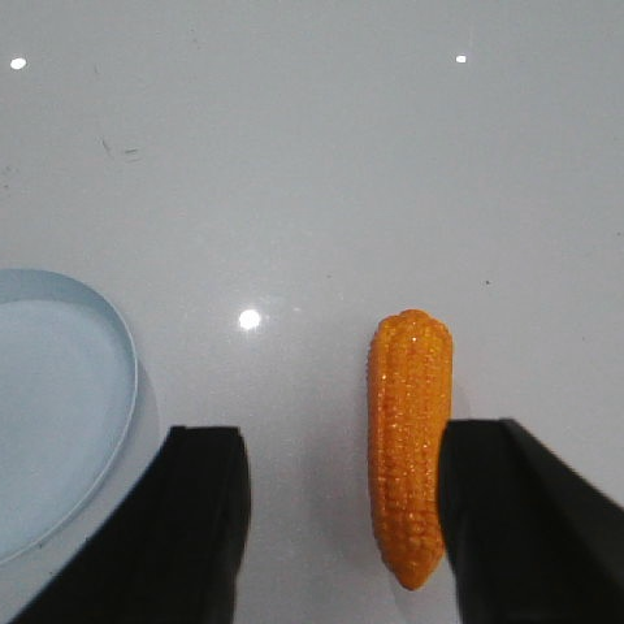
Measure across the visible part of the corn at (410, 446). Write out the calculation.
Physical span: about 13.6 cm
Edge pixels: (410, 310), (410, 589)
Span in pixels = 589 - 310 = 279 px
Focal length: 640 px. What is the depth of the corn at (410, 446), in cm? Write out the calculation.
Distance = focal length * physical span / span in pixels = 640 * 13.6 / 279 = 31.2 cm
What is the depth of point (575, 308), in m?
0.386
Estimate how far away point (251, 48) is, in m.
0.535
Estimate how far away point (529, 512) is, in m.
0.092
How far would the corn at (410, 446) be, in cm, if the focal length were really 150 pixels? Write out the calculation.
Distance = focal length * physical span / span in pixels = 150 * 13.6 / 279 = 7.3 cm
